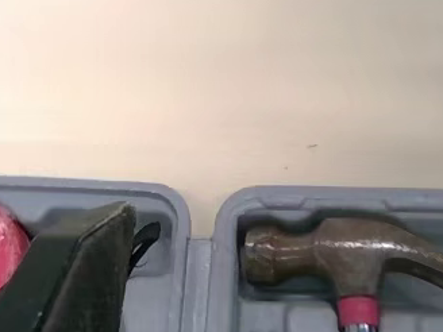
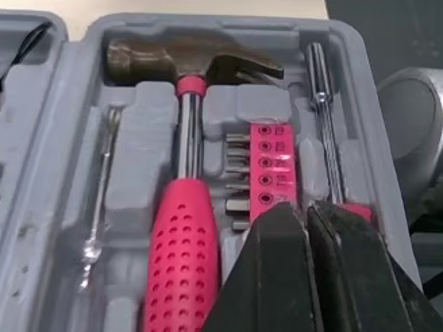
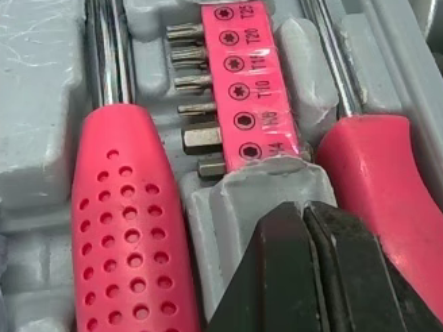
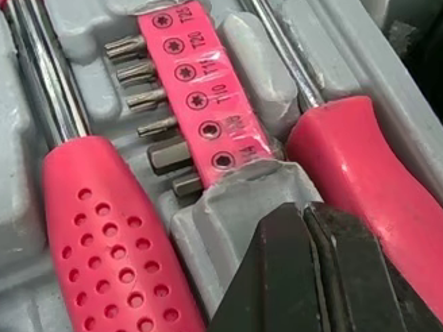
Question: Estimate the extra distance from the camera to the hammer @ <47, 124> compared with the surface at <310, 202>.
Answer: about 22 mm

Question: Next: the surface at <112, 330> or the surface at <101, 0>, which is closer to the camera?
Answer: the surface at <112, 330>

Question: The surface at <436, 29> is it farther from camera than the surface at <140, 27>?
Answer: yes

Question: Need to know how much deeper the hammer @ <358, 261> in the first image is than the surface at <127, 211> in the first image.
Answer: about 67 mm

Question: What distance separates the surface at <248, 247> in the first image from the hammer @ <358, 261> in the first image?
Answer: about 35 mm

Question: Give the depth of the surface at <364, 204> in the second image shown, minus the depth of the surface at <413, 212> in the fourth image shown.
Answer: 77 mm

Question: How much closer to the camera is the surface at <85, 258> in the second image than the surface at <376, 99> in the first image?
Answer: 58 mm

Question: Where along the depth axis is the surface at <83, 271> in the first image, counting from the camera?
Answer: about 72 mm

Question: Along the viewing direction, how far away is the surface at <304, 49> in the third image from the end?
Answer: about 234 mm

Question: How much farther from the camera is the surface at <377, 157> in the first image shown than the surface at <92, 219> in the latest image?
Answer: 110 mm

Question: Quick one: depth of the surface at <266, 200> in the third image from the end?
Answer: about 176 mm

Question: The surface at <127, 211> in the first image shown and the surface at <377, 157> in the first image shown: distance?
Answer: about 137 mm

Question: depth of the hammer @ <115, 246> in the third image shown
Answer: about 97 mm

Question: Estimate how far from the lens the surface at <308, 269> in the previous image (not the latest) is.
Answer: about 73 mm

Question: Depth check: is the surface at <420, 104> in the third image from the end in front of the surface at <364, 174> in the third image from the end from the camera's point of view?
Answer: no

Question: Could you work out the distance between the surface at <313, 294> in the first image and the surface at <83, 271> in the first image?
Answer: about 111 mm

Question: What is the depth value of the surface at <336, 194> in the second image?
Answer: about 179 mm

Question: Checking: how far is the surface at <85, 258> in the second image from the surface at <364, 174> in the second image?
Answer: about 96 mm

